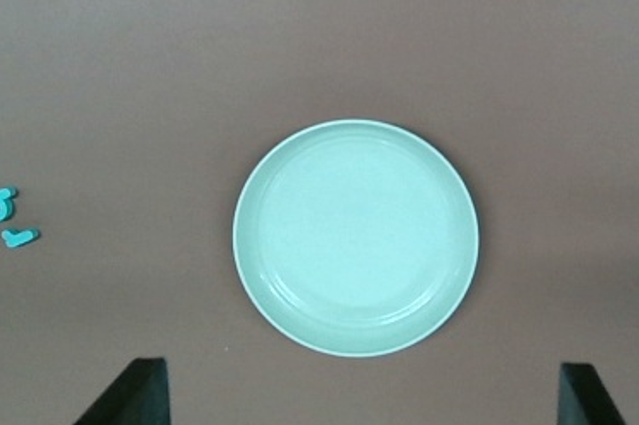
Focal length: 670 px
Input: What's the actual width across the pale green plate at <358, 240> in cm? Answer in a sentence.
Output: The pale green plate at <358, 240> has a width of 20.0 cm.
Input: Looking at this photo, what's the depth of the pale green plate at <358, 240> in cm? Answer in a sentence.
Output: Relative to the camera, the pale green plate at <358, 240> sits at a depth of 55.5 cm.
